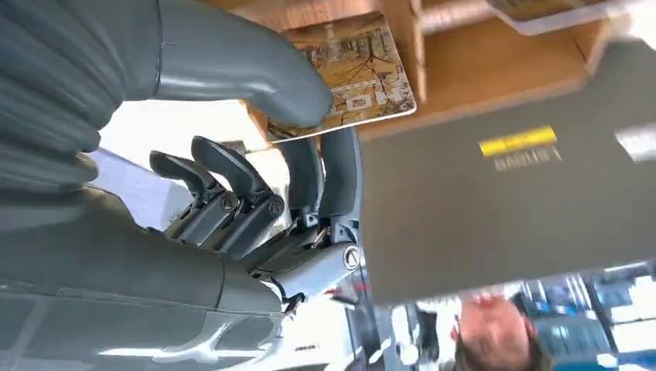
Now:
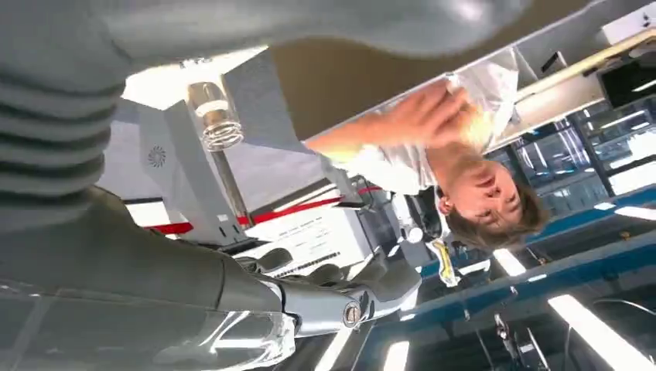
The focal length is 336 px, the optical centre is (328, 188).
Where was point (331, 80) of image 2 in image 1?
[412, 252]
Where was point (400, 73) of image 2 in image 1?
[479, 265]
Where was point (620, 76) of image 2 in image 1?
hidden
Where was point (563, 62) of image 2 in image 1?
hidden
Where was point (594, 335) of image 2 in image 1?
out of view
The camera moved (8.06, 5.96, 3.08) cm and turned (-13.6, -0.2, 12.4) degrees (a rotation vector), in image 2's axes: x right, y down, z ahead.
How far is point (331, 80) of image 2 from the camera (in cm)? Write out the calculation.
Same point in image 1: (412, 252)
Lens distortion: small
Corrected for the turn = (412, 252) rotated by (13.6, 0.2, -12.4) degrees = (415, 153)
Disparity in x = 415 - 331 = 84 px
Pixels from centre = 415 - 328 = 87 px
Depth = (focal length * move right - pixels from centre * move ahead) / disparity = (336 * 8.06 - 87 * 3.08) / 84 = (2708.16 - 267.96) / 84 = 2440.2 / 84 = 29.0 cm
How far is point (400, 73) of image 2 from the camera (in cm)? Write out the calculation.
Same point in image 1: (479, 265)
Lens distortion: small
Corrected for the turn = (479, 265) rotated by (13.6, 0.2, -12.4) degrees = (483, 151)
Disparity in x = 483 - 400 = 83 px
Pixels from centre = 483 - 328 = 155 px
Depth = (focal length * move right - pixels from centre * move ahead) / disparity = (336 * 8.06 - 155 * 3.08) / 83 = (2708.16 - 477.4) / 83 = 2230.76 / 83 = 26.9 cm
